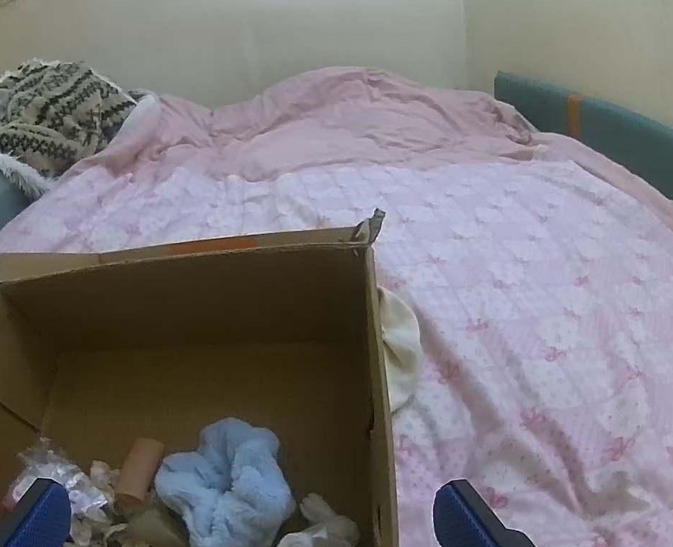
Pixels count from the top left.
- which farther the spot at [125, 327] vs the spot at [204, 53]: The spot at [204, 53].
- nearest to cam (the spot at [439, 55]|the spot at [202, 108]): The spot at [202, 108].
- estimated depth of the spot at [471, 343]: 16.3 in.
